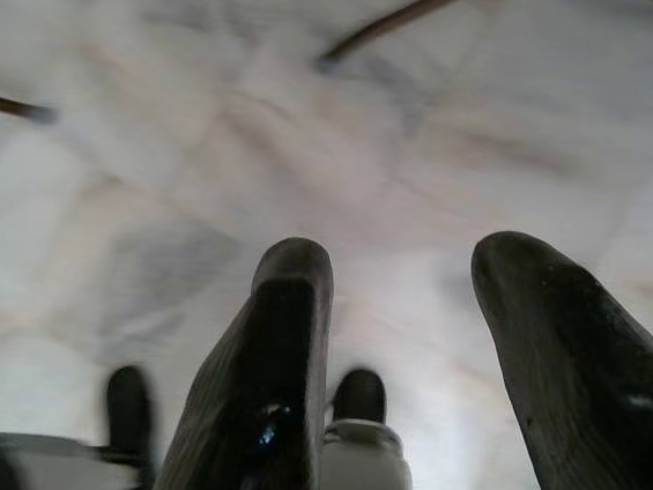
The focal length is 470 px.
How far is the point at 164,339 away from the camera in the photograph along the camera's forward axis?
2.180ft

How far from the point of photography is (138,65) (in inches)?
31.29

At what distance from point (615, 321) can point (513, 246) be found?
0.091 ft

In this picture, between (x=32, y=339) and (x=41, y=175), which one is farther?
(x=41, y=175)

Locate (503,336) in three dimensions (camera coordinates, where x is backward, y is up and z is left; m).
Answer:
(-0.084, -0.017, -0.032)

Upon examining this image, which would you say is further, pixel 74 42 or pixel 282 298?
pixel 74 42

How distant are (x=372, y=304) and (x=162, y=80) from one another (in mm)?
512

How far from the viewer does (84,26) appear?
811mm

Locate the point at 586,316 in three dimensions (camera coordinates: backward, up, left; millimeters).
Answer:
(-66, -10, -37)

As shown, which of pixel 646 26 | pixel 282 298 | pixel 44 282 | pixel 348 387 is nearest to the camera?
pixel 282 298

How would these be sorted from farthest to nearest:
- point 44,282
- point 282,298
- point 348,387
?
1. point 44,282
2. point 348,387
3. point 282,298

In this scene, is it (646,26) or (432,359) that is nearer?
(432,359)

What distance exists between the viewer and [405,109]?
72.7 cm

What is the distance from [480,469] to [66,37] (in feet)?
3.097

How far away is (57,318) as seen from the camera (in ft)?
2.243

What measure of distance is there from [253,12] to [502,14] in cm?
42.8

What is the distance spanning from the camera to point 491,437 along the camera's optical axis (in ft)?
2.043

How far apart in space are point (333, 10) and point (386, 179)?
32.7cm

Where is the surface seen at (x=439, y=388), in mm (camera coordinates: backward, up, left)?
(-635, -196, -154)

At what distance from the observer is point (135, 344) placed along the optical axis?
2.186 feet

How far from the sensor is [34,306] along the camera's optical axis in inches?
27.24

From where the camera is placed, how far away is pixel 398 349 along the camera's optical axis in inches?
25.41

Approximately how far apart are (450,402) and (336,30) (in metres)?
0.612
